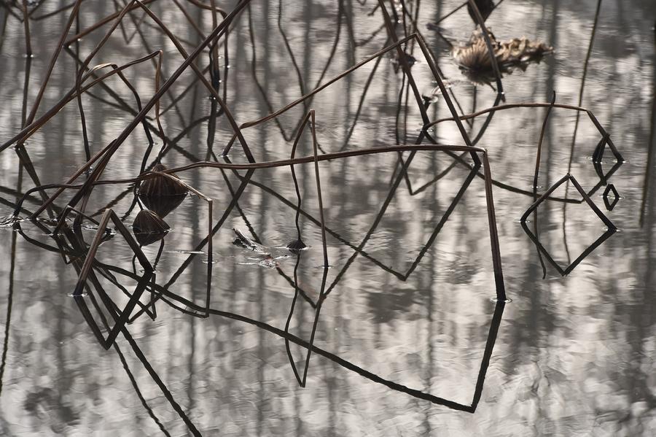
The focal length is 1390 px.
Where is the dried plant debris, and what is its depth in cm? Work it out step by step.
Location: (502, 52)
Edge pixels: (455, 60), (552, 49)
Size in the image = √((552 - 455)² + (60 - 49)²) = 98 px
Physical size ≈ 22.0 cm
Depth = focal length · physical size / size in the image = 1390 · 22.0 / 98 = 312.0 cm
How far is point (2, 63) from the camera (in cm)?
297.0
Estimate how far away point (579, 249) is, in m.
2.077
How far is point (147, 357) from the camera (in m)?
1.749
